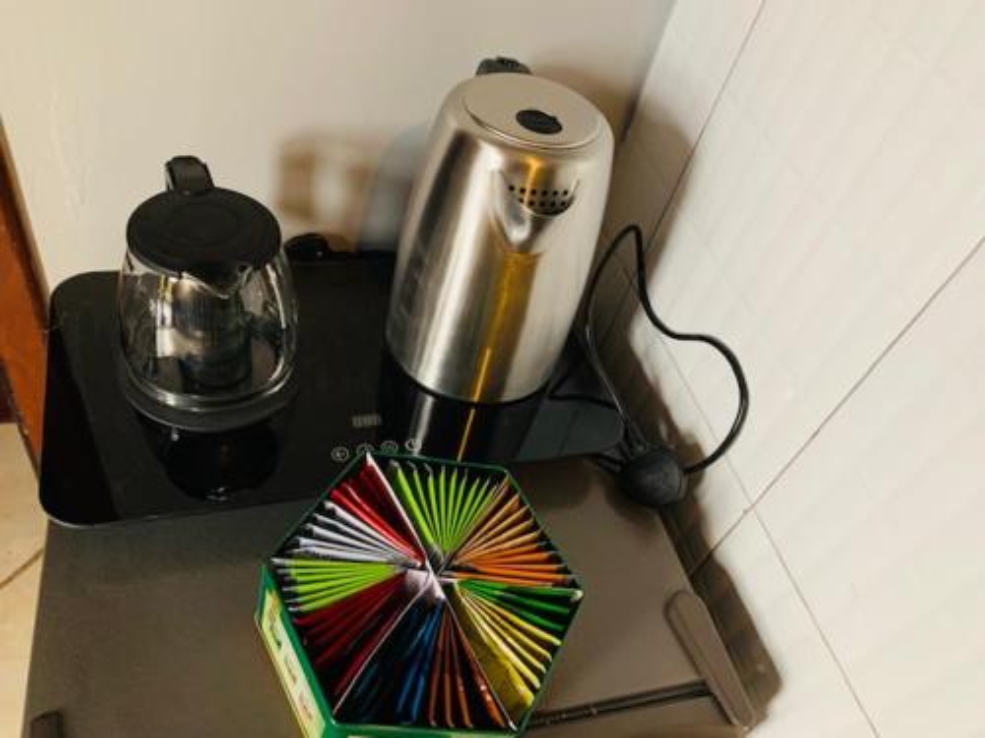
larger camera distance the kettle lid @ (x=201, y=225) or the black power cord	The black power cord
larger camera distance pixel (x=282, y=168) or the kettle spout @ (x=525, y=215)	Pixel (x=282, y=168)
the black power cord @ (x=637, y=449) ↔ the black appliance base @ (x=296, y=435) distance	26 centimetres
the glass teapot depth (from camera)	89 centimetres
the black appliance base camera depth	90 centimetres
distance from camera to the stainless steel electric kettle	84 centimetres
